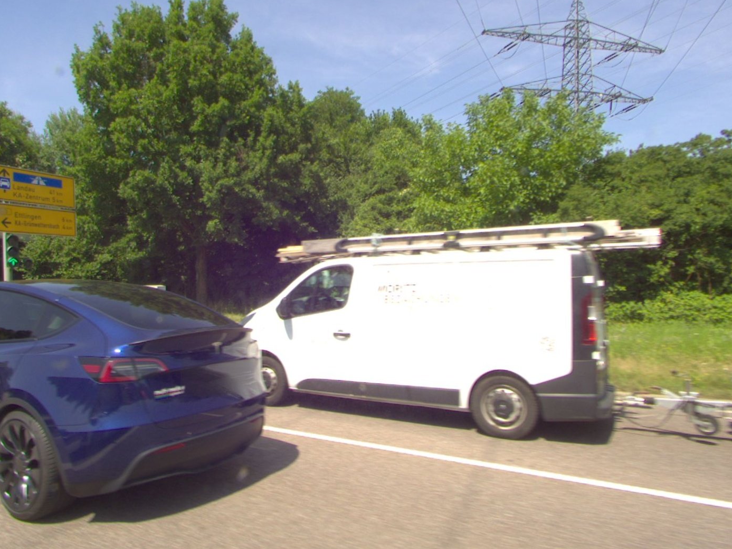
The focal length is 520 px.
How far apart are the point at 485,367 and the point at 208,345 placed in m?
3.07

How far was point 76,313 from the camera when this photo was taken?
3409 millimetres

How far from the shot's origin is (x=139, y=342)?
128 inches

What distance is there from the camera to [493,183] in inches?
648

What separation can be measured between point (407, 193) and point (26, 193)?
1579 cm

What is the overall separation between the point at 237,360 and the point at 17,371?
4.81 feet

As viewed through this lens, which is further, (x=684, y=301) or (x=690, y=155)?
(x=690, y=155)

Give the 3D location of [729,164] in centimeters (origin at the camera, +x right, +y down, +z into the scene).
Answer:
(1066, -310, 1642)

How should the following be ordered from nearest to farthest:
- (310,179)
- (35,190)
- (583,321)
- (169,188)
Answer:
(583,321)
(35,190)
(169,188)
(310,179)

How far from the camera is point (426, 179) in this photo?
804 inches

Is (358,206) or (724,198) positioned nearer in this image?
(724,198)

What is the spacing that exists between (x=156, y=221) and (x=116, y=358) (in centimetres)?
2067

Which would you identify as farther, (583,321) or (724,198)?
(724,198)

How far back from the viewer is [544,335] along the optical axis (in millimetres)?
5289

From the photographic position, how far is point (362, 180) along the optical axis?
1096 inches

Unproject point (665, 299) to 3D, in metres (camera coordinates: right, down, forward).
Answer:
(8.62, 0.69, 15.86)

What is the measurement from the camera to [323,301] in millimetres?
6855

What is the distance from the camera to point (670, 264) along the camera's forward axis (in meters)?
15.8

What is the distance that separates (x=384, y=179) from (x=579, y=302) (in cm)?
2086

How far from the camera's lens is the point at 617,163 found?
727 inches

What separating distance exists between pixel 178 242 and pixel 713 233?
84.3ft

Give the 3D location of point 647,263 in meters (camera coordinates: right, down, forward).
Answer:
(8.63, -0.31, 16.86)

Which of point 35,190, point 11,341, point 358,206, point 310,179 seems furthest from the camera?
point 358,206
